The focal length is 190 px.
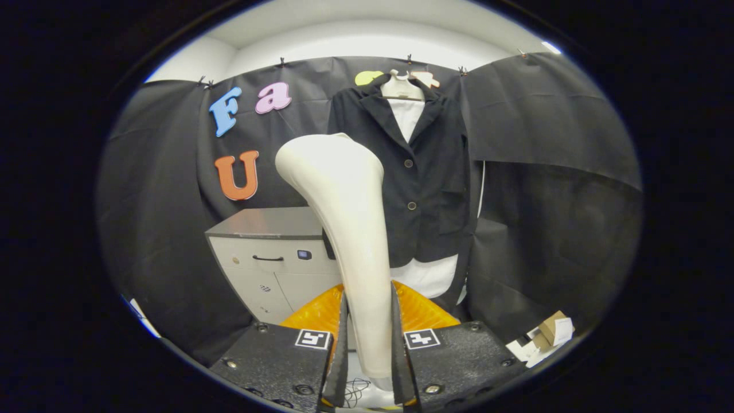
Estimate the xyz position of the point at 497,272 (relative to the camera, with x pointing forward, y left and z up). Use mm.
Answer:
(861, -757, -436)

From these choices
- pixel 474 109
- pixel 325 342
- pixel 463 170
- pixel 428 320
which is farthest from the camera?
pixel 474 109

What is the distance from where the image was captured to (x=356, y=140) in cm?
42.4

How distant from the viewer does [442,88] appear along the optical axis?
851 mm

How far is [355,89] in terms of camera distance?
1.345ft

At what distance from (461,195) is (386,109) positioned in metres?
0.34

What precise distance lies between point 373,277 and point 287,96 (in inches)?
38.71

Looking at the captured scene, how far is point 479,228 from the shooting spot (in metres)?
1.04

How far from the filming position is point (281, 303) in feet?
1.76

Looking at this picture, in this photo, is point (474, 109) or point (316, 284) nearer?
point (316, 284)

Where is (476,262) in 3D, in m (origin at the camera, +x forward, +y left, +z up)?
(1.045, -0.699, -0.408)

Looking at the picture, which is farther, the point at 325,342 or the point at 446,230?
the point at 446,230

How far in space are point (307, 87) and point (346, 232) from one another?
3.162 ft

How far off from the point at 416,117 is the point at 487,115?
2.108 ft

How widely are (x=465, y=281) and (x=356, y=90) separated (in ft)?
4.79

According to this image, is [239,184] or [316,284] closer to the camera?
[316,284]

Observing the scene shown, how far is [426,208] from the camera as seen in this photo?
0.49m

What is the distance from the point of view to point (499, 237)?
2.849 feet

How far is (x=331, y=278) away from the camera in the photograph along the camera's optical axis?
0.53 m

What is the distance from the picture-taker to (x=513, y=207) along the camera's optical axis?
754mm

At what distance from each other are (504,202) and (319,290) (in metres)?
1.00

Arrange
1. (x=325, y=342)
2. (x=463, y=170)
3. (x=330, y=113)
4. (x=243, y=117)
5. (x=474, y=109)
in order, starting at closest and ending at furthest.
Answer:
(x=325, y=342) < (x=330, y=113) < (x=463, y=170) < (x=243, y=117) < (x=474, y=109)

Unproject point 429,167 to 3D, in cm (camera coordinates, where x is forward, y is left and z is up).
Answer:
(47.0, -15.3, 12.8)
